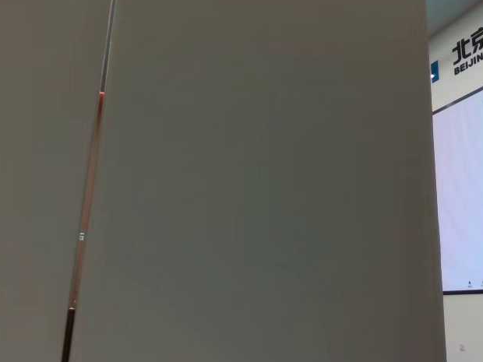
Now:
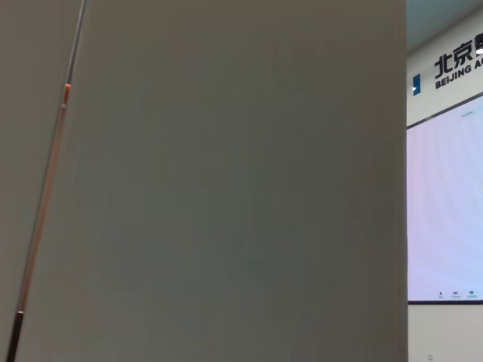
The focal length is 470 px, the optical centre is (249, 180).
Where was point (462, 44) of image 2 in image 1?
[479, 28]
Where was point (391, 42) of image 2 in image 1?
[412, 31]
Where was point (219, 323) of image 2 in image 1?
[258, 314]
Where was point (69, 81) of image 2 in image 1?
[103, 88]
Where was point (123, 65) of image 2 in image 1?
[153, 70]
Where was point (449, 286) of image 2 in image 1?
[478, 273]
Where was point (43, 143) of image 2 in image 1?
[82, 149]
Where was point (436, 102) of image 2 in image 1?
[456, 88]
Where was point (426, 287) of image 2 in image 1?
[455, 275]
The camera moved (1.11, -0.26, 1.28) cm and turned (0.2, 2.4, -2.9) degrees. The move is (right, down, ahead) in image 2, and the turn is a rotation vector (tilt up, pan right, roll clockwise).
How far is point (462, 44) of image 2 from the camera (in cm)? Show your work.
Same point in image 1: (479, 28)
Lens distortion: small
Corrected for the turn = (479, 28) rotated by (-0.2, -2.4, 2.9) degrees = (462, 44)
Parallax in x = 462 − 462 = 0 px, too small to triangulate
Depth ≈ 519.5 cm
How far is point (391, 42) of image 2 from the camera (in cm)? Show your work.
Same point in image 1: (412, 31)
Lens distortion: small
Corrected for the turn = (412, 31) rotated by (-0.2, -2.4, 2.9) degrees = (397, 43)
Parallax in x = 397 − 391 = 6 px, too small to triangulate
Depth ≈ 63.2 cm
